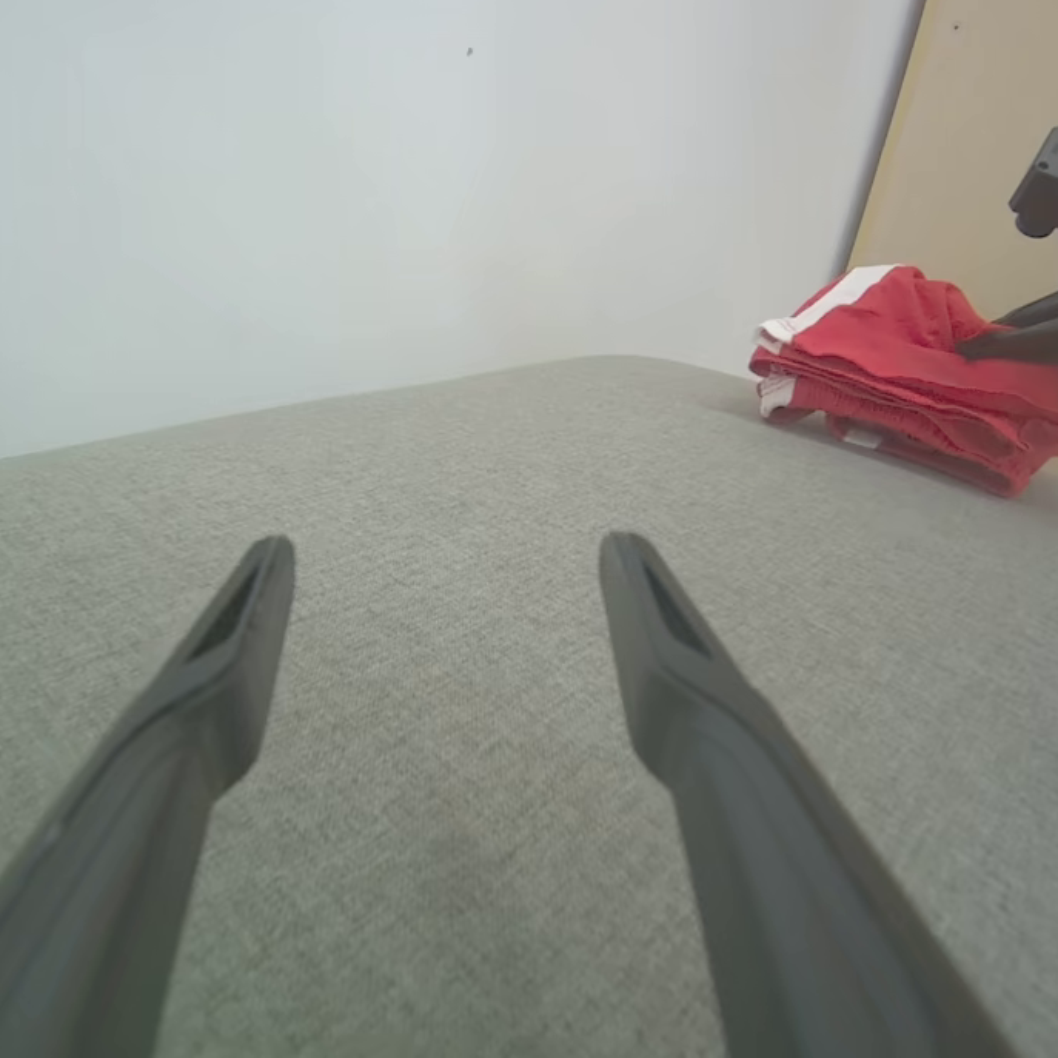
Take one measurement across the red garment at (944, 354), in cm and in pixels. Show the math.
True size ≈ 9.1 cm
Endpoints: (911, 459), (963, 296)
Apparent size = sqrt((963 - 911)^2 + (459 - 296)^2) = 171 px
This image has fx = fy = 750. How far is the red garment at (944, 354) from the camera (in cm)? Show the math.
Depth = focal length * true size / apparent size = 750 * 9.1 / 171 = 39.9 cm
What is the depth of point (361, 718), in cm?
15.9
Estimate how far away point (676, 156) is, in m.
0.814
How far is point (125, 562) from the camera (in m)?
0.204
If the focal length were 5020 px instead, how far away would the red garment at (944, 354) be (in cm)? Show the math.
Depth = focal length * true size / apparent size = 5020 * 9.1 / 171 = 267.1 cm
